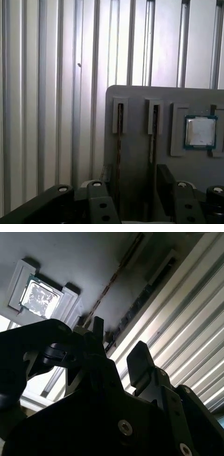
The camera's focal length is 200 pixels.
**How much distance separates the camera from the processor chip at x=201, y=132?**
209 mm

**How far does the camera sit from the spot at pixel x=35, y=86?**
228 mm

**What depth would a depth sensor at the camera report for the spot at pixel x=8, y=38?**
225 mm

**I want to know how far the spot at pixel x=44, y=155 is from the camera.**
234 mm

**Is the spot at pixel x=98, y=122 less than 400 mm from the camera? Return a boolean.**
true

